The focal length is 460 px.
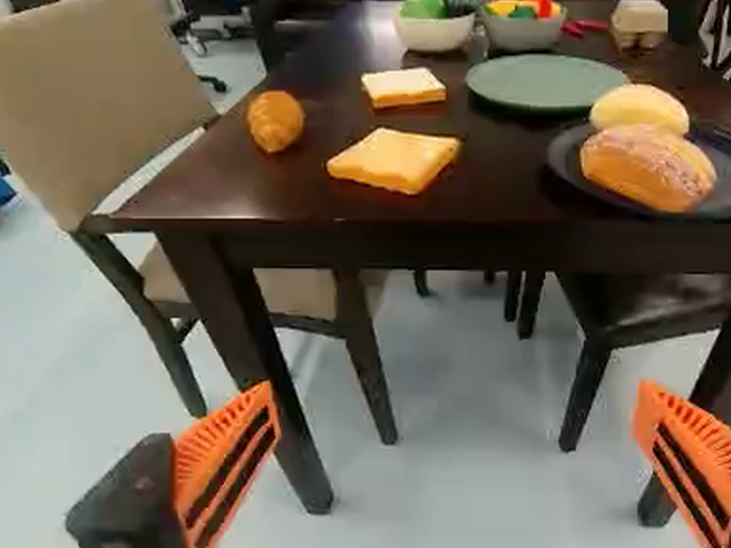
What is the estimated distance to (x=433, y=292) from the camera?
1425 millimetres

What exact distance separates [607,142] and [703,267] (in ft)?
0.545

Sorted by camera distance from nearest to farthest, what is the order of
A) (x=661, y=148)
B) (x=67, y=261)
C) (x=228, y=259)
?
1. (x=661, y=148)
2. (x=228, y=259)
3. (x=67, y=261)

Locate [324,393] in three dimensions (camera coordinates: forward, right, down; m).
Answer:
(1.181, -0.100, 0.303)

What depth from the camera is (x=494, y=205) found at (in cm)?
45.1

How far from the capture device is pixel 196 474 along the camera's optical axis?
137mm

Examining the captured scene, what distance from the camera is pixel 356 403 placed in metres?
1.138

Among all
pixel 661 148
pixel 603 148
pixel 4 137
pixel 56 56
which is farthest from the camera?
pixel 56 56

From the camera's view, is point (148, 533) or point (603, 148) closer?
point (148, 533)

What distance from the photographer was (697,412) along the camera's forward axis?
13.5 centimetres

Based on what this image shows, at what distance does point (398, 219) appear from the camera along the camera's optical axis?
1.483 feet

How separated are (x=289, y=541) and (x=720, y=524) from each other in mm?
955

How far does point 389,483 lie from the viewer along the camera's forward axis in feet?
3.143

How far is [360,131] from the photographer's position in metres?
0.635

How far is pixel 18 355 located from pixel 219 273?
127.6 cm

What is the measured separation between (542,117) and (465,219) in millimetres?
291

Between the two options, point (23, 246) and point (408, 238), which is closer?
point (408, 238)

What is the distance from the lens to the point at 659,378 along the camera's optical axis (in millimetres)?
1034

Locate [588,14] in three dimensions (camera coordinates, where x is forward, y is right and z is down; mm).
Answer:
(1121, 569, -668)

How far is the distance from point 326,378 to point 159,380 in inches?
17.65

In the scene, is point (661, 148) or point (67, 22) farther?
point (67, 22)

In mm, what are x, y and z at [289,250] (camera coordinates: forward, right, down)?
(502, -75, -24)

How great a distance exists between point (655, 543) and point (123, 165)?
1.214 m
